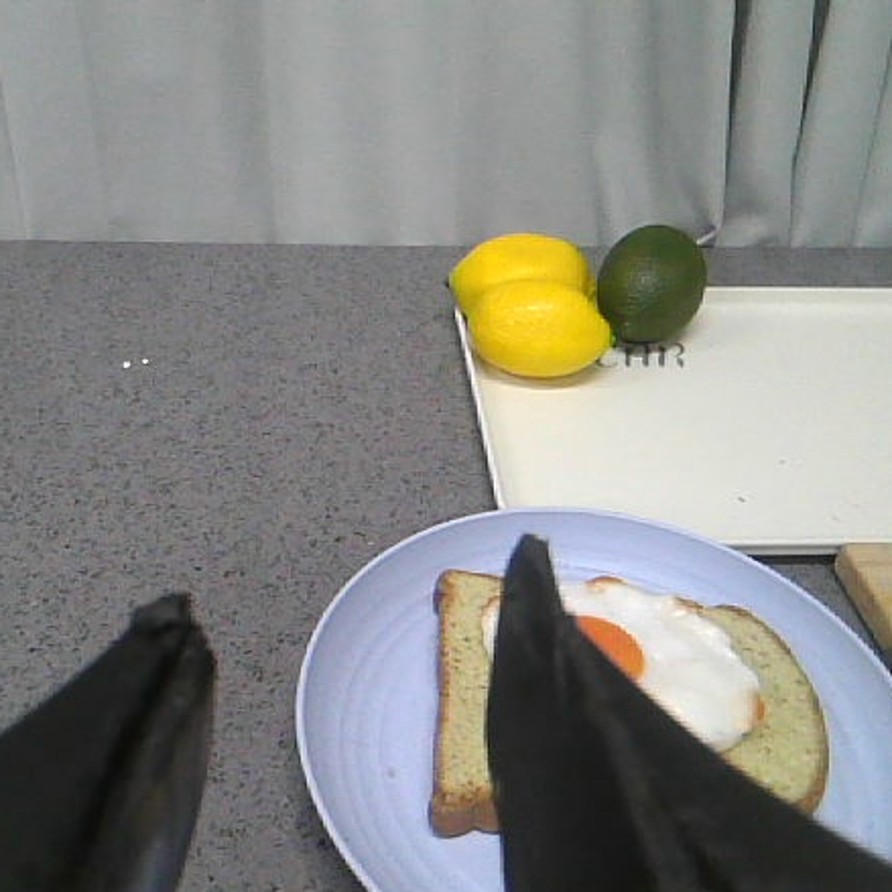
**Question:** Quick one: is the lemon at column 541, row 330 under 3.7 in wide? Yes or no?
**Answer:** Yes

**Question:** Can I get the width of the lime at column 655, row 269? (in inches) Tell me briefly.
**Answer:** roughly 2.5 in

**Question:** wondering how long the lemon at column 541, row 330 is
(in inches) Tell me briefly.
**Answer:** It's about 3.2 in long.

